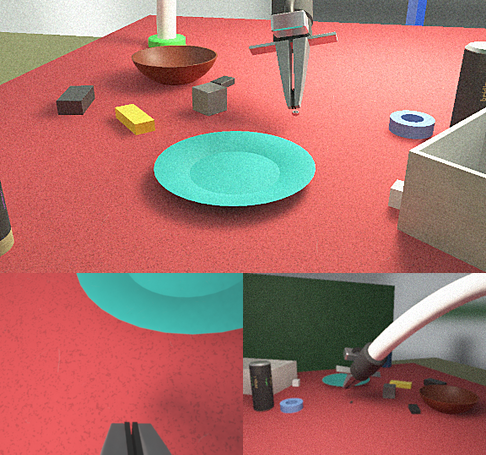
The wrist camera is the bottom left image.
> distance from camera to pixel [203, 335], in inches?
around 6.0 in
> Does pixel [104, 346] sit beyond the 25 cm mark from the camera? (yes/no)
no
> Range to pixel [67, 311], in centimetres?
around 18.4 cm
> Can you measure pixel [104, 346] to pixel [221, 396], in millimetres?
around 83 mm
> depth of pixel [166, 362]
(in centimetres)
around 14.8 cm
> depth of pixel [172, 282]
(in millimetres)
around 175 mm
